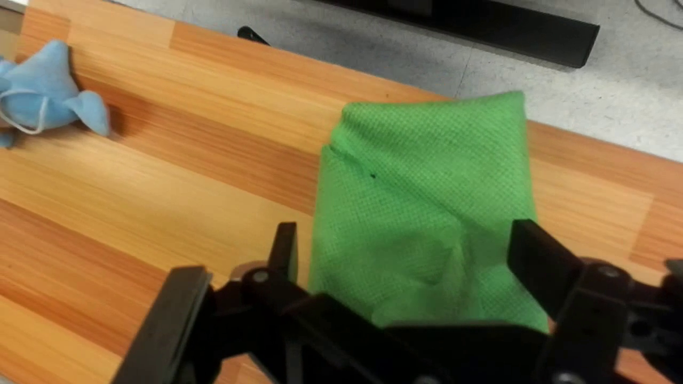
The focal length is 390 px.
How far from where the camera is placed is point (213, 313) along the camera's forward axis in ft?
0.353

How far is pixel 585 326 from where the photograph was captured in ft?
0.281

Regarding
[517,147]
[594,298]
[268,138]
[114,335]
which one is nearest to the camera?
[594,298]

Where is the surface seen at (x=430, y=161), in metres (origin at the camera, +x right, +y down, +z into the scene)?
(0.040, -0.014, 0.175)

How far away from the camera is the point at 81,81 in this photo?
0.238 m

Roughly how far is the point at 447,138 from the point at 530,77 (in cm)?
65.2

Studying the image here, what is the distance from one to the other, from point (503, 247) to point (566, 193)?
0.040 m

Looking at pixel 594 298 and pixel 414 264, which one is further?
pixel 414 264

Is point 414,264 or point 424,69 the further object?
point 424,69

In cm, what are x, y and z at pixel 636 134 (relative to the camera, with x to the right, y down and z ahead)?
(51.2, -10.2, 68.0)

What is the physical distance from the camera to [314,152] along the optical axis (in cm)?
20.5

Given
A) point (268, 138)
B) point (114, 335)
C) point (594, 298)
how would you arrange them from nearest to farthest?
point (594, 298) → point (268, 138) → point (114, 335)

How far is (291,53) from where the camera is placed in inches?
8.14

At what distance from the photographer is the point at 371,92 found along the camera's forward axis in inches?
7.74

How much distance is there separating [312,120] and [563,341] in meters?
0.155

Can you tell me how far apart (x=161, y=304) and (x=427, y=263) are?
0.376ft

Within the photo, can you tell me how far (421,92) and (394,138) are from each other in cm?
3.3

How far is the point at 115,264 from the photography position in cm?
23.7

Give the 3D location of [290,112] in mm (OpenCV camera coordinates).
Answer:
(-27, -43, 208)

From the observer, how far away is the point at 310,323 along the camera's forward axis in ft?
0.284

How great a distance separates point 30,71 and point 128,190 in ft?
0.262

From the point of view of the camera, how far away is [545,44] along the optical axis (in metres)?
0.689

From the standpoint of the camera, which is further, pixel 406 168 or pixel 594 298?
pixel 406 168
